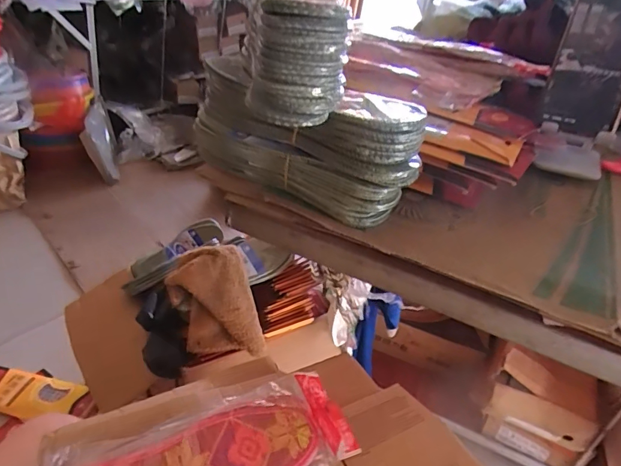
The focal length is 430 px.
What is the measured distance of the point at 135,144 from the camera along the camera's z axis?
1876 millimetres

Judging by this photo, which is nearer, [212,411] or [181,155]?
[212,411]

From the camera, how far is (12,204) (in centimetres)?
147.4

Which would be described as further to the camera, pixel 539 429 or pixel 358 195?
pixel 539 429

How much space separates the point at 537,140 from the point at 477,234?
16.7cm

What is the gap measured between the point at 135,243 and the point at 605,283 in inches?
60.44

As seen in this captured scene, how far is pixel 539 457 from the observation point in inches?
36.16

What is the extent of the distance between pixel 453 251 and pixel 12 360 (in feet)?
3.776

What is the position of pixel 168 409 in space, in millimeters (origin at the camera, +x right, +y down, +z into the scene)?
(-150, 186, 456)

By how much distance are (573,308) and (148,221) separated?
1608mm

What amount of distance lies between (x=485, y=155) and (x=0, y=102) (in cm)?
137.9

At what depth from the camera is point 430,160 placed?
388 millimetres

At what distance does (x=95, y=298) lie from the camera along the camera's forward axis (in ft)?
2.903

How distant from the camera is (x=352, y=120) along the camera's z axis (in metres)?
0.318

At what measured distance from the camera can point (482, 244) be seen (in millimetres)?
354

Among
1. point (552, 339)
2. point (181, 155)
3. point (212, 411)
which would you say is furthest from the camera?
point (181, 155)

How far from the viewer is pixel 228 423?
444 mm

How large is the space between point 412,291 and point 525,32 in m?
0.493

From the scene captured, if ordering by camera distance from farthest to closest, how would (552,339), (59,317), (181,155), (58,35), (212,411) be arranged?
(181,155) → (58,35) → (59,317) → (212,411) → (552,339)

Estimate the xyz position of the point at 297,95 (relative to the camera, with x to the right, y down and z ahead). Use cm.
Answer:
(-0.9, -9.3, 28.5)

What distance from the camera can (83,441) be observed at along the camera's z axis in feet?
1.326

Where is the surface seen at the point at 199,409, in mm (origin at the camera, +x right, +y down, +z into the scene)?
(-119, 187, 460)

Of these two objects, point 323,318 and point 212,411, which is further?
point 323,318
